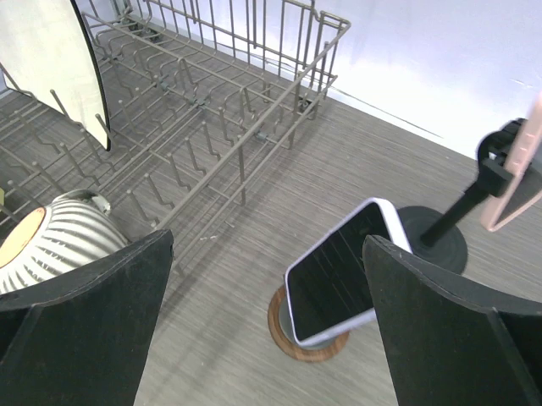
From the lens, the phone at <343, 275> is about 25.3 centimetres away.
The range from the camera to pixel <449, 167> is 49.7 centimetres.
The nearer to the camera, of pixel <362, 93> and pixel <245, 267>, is pixel <245, 267>.
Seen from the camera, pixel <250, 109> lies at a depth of 51.2 centimetres.
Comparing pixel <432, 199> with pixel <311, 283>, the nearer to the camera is pixel <311, 283>.
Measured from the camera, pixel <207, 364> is 34.3 centimetres away.
